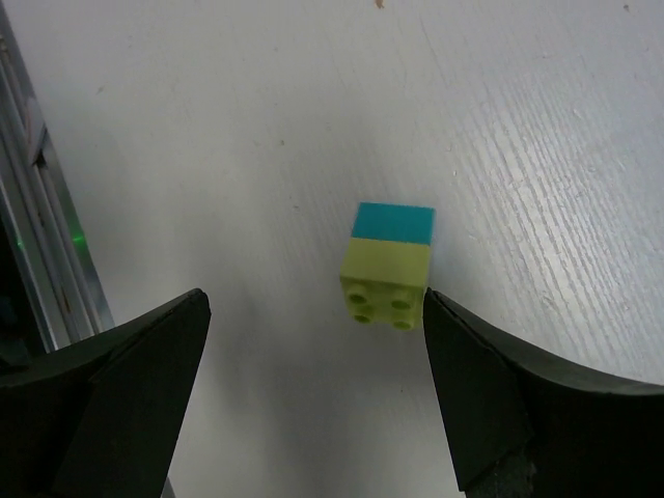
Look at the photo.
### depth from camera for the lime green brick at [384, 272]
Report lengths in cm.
~15.1 cm

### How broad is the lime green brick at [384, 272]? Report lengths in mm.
~31 mm

